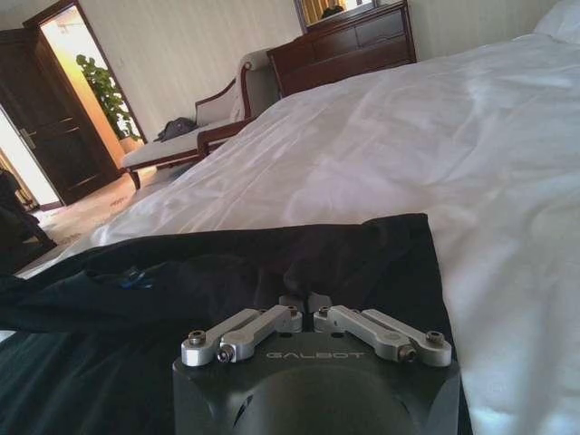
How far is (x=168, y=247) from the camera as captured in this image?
43.4cm

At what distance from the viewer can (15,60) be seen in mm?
4029

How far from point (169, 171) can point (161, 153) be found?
59.9 cm

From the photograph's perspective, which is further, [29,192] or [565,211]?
[29,192]

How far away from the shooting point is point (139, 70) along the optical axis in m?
4.048

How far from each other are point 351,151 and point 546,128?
0.956ft

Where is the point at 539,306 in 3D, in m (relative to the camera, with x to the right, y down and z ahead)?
(0.181, 0.061, 0.251)

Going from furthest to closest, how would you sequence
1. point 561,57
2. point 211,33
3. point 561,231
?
point 211,33 → point 561,57 → point 561,231

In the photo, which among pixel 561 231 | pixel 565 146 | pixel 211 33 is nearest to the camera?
pixel 561 231

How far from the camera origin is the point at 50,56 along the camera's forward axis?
169.25 inches

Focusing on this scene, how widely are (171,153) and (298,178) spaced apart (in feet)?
10.470

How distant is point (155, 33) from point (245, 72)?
1581mm

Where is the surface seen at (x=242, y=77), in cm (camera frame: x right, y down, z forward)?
(-36.1, -119.2, 293.6)

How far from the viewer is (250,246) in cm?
42.3

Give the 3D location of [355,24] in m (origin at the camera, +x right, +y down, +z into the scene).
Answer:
(0.540, -1.527, 2.728)

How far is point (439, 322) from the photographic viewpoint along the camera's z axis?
26.6cm

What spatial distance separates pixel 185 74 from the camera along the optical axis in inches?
153.40

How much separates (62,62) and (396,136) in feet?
16.879

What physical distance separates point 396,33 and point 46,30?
164.88 inches

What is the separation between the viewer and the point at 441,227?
14.89 inches

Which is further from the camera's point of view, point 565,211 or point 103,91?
point 103,91

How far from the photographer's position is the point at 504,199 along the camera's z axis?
0.380 meters

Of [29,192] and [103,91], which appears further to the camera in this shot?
[103,91]
